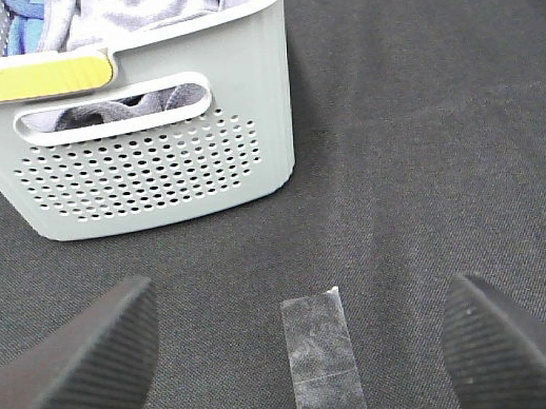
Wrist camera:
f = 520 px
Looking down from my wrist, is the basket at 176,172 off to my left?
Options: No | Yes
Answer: Yes
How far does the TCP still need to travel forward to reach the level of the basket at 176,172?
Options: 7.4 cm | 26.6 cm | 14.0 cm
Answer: 26.6 cm
